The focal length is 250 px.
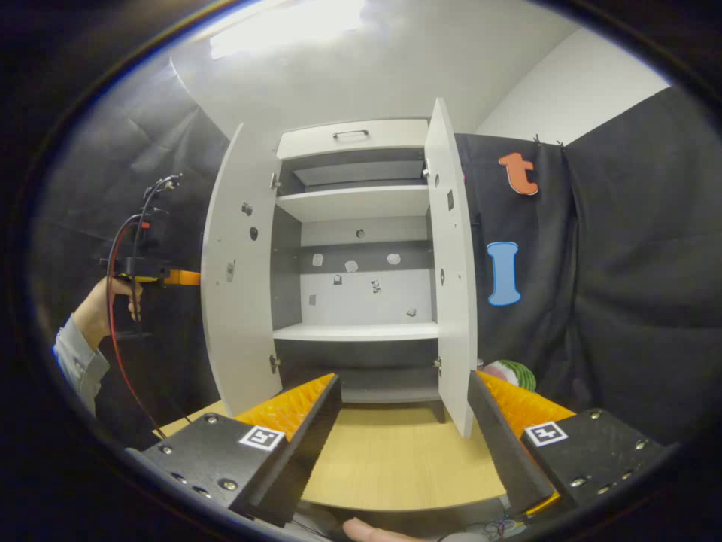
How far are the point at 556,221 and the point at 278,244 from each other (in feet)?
4.060

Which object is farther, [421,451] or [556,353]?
[556,353]

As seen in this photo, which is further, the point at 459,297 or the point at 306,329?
the point at 306,329

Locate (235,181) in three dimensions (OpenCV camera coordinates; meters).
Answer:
(-0.325, -0.250, 0.505)

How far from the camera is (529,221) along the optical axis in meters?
0.925

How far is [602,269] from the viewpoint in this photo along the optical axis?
67.6cm

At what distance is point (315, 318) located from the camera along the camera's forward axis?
995 millimetres

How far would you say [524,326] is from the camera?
3.012 ft

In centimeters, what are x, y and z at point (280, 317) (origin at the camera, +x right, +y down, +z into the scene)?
(-28.3, 17.8, 79.3)

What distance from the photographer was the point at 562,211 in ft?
2.760

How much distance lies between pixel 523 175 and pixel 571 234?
0.428 m

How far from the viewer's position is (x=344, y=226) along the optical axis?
1.010 metres

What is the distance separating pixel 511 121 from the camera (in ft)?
4.369

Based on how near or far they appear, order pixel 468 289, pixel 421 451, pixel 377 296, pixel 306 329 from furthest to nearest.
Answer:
pixel 377 296 > pixel 306 329 > pixel 421 451 > pixel 468 289

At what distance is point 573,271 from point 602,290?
202mm

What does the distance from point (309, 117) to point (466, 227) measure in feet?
7.776

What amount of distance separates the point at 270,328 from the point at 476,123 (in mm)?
2780

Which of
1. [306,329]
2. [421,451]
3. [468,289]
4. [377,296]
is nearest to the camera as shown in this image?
[468,289]

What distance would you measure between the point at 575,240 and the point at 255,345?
142.1 centimetres

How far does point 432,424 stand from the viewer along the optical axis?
56.6 cm

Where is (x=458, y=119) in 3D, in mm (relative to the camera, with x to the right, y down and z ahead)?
(926, -1832, 1901)

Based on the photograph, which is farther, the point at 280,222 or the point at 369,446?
the point at 280,222

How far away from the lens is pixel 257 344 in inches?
23.01
